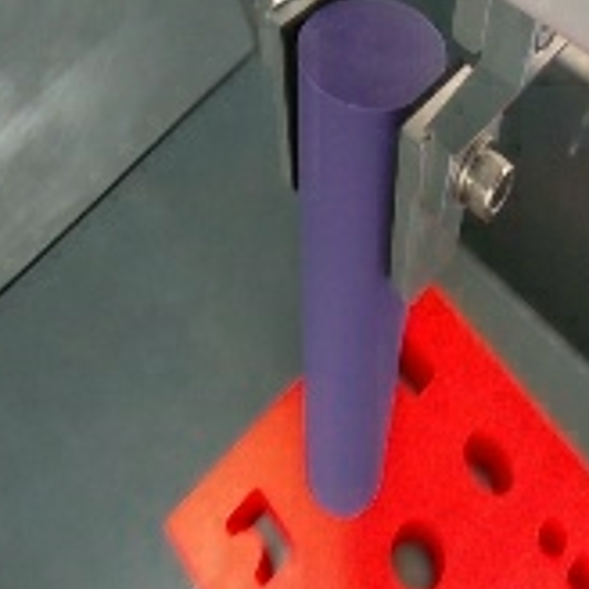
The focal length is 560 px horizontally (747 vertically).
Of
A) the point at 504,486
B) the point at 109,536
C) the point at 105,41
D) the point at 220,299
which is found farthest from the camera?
the point at 105,41

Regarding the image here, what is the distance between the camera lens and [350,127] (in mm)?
122

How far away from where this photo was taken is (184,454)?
0.438 metres

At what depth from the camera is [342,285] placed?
151 mm

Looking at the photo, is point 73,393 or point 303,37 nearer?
point 303,37

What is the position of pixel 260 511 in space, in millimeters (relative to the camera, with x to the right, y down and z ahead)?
(-24, 119, 407)

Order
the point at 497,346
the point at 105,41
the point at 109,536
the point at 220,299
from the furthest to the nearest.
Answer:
the point at 105,41, the point at 220,299, the point at 497,346, the point at 109,536

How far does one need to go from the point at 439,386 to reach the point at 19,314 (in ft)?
1.167

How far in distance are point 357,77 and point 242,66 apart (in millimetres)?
489

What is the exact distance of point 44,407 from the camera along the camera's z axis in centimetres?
46.2

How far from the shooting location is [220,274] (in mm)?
496

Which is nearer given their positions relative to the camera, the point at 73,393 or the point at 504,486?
the point at 504,486

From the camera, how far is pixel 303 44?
129 mm

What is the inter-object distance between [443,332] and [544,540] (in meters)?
0.126

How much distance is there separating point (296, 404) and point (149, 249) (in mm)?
197

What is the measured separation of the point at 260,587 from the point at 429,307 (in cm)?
18.9

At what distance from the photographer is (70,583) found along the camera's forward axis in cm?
41.0

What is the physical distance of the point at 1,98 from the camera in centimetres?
49.5

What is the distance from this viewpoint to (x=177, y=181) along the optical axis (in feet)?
1.763

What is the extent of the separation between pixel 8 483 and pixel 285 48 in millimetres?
406

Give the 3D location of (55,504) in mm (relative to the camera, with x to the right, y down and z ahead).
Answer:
(-179, 119, 432)

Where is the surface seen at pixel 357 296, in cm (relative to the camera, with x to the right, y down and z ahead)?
(1.7, 0.0, 15.2)

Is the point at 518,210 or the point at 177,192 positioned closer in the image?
the point at 518,210
